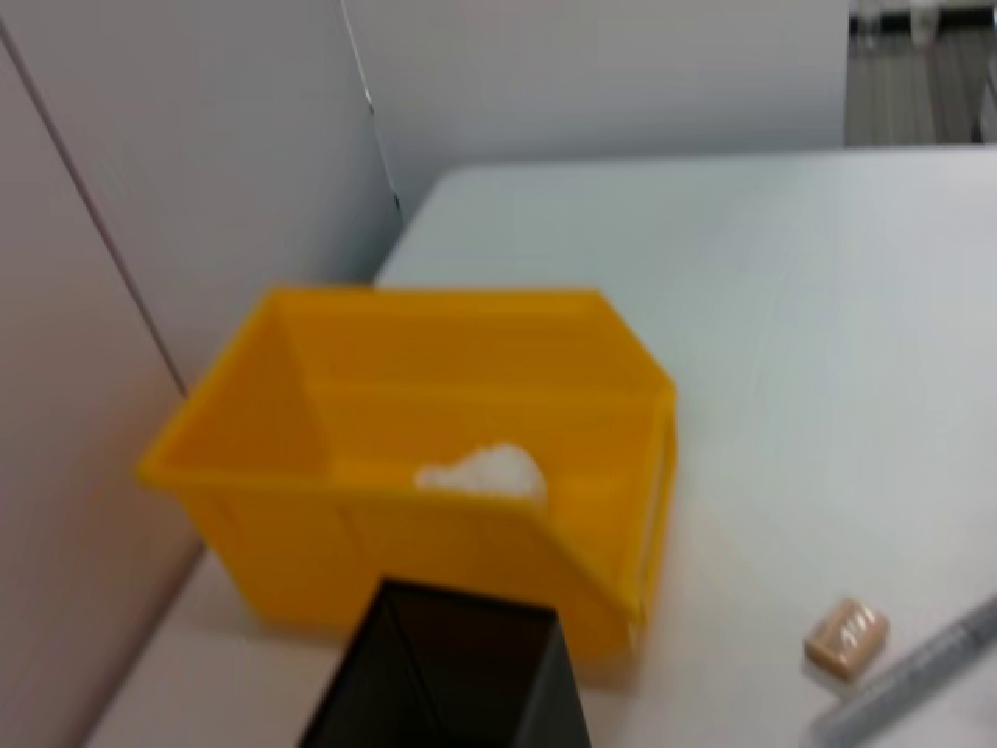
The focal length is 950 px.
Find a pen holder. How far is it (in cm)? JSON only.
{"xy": [454, 672], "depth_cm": 37.4}
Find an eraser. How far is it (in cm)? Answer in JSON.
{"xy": [845, 636], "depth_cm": 40.8}
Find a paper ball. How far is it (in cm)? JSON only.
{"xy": [483, 468], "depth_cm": 47.9}
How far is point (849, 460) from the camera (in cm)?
49.9
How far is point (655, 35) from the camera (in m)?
0.75
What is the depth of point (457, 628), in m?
0.35
